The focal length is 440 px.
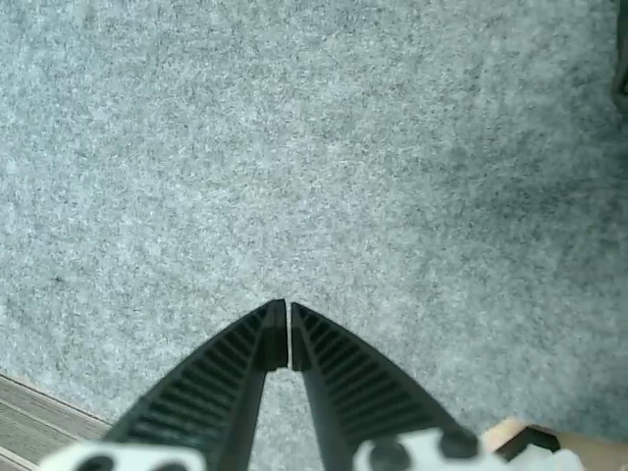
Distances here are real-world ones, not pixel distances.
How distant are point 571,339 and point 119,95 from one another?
0.268m

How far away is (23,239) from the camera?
0.291 meters

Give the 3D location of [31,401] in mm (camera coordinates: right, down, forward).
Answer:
(-807, 477, 1275)

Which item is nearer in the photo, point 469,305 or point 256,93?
point 469,305

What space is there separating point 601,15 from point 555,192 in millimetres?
76

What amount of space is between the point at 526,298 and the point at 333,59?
0.146 meters

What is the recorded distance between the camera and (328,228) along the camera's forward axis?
22.8 centimetres

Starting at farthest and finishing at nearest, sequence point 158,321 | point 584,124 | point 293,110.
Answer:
point 158,321
point 293,110
point 584,124

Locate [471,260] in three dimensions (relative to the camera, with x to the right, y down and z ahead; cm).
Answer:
(7.5, 1.2, 20.9)

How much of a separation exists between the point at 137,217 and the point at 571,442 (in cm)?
25.4

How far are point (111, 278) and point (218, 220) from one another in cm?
8.3

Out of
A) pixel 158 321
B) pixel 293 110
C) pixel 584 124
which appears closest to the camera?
pixel 584 124

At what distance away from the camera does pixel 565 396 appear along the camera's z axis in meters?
0.200

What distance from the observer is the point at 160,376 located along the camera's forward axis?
0.882 feet

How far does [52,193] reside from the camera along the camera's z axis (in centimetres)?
28.0

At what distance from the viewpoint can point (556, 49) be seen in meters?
0.191

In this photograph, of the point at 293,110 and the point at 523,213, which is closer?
the point at 523,213

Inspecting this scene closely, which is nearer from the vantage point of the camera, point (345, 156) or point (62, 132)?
point (345, 156)

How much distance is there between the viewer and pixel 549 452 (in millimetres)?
206

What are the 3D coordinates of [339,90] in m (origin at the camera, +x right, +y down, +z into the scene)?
(0.013, -0.072, 0.220)

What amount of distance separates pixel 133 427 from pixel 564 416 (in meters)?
0.194

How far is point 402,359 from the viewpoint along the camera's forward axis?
0.730ft

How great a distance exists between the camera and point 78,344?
0.284 m
